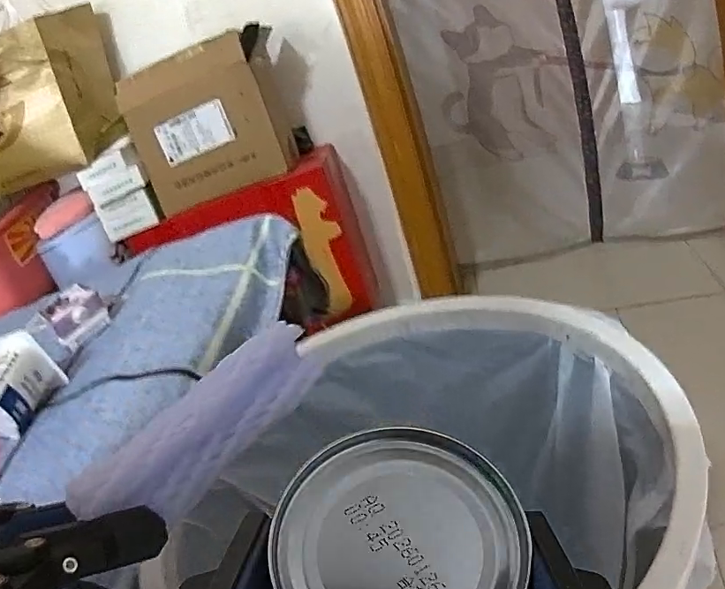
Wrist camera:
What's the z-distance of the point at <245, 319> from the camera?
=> 421 mm
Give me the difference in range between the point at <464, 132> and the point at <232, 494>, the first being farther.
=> 981 mm
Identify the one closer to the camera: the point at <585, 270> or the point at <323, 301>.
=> the point at <323, 301>
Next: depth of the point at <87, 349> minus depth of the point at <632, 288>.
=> -739 mm
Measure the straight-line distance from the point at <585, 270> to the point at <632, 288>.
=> 145 mm
